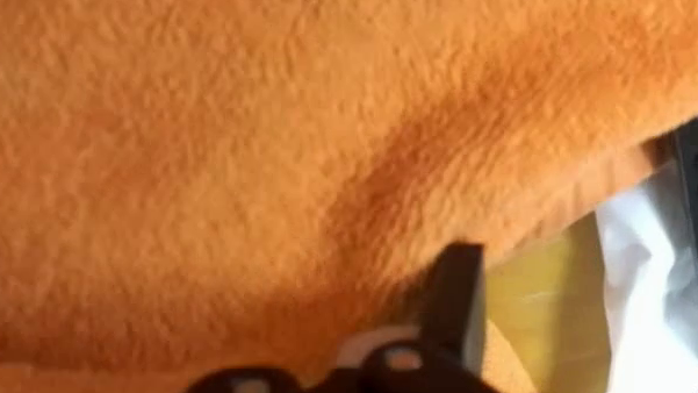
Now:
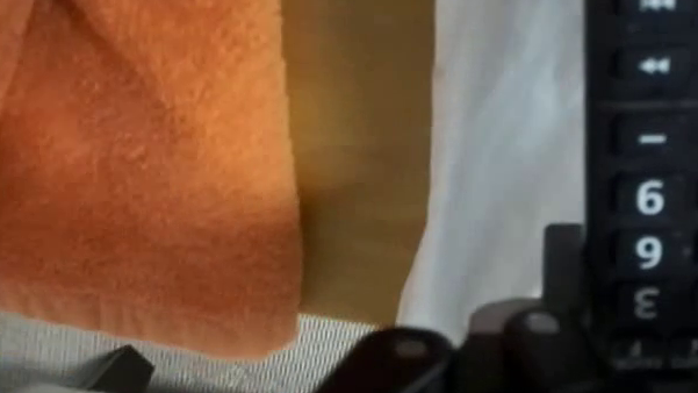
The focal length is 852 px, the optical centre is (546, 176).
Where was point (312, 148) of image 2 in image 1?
[548, 379]
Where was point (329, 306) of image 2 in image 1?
out of view
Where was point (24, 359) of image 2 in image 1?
out of view
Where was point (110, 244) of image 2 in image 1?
out of view
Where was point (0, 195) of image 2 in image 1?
out of view
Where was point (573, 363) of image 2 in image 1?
on the gripper
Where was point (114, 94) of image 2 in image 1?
out of view
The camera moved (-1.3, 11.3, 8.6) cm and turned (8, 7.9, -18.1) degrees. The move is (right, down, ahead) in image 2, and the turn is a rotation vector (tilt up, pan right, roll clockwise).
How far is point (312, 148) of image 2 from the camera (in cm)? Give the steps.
Same point in image 1: (548, 379)
Lens distortion: small
Corrected for the turn = (548, 379) rotated by (-8, -7.9, 18.1) degrees = (342, 483)
Parallax in y = 483 - 148 = 335 px
Pixels from centre = 483 - 176 = 307 px
Depth = (focal length * move down - pixels from centre * move ahead) / parallax = (852 * 11.3 - 307 * 8.6) / 335 = (9627.6 - 2640.2) / 335 = 6987.4 / 335 = 20.9 cm
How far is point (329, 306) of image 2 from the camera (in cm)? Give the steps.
Same point in image 1: out of view, so can't triangulate
Depth ≈ 23.0 cm
